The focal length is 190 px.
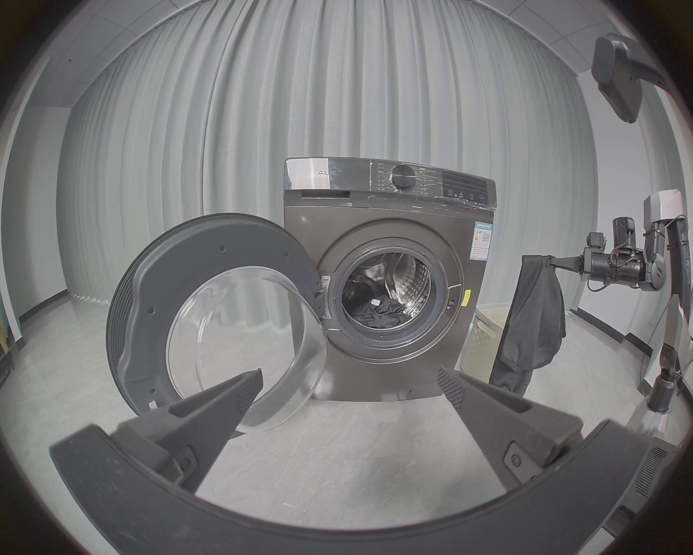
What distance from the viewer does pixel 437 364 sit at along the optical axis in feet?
1.977

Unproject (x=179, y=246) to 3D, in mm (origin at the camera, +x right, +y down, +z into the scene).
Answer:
(-211, -38, 188)

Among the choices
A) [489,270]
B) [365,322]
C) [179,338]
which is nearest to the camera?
[179,338]

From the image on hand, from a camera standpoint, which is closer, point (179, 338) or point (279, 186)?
point (179, 338)

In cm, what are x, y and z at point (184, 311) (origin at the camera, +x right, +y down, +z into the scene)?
(-22.2, 4.8, 20.5)

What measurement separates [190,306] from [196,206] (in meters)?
1.002

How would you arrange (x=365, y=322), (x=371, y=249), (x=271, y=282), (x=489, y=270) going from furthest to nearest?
1. (x=489, y=270)
2. (x=365, y=322)
3. (x=371, y=249)
4. (x=271, y=282)

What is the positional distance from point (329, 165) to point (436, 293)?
45.8cm

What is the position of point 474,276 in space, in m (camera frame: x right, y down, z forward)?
(0.389, 0.001, 0.502)

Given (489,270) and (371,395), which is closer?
(371,395)

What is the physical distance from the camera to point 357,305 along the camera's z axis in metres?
0.810

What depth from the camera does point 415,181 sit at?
0.420 meters

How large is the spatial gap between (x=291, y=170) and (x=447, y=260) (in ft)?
1.584

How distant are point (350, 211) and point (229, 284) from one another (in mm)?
319

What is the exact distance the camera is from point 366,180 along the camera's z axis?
420mm

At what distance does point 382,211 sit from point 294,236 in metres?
0.231

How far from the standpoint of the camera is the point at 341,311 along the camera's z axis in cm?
54.2

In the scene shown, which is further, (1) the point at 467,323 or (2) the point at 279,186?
(2) the point at 279,186

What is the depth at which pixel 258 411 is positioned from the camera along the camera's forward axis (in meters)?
0.328

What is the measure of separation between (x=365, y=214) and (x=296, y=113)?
0.836 meters

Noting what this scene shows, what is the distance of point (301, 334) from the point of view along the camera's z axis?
0.412m

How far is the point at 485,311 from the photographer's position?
0.781m

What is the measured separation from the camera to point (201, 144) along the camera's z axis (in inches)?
29.32
